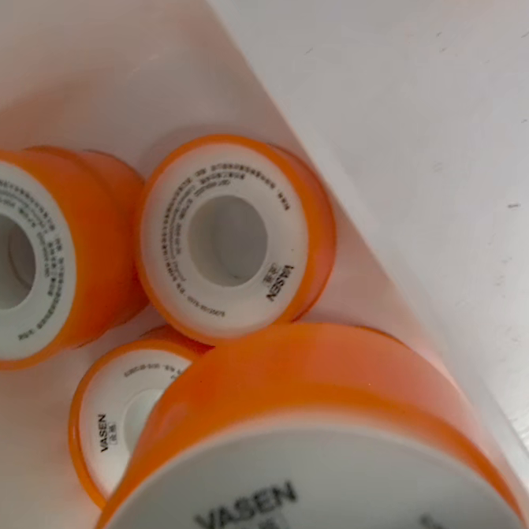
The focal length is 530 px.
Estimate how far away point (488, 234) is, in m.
0.19
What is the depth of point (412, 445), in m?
0.07
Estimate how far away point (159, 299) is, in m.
0.19
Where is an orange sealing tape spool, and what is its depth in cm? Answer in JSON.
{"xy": [18, 230], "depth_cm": 18.6}
